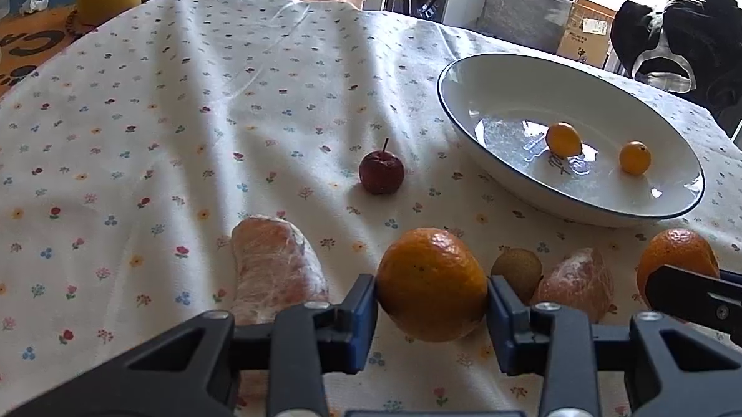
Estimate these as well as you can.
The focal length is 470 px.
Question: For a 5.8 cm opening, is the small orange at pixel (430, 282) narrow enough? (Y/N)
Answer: Y

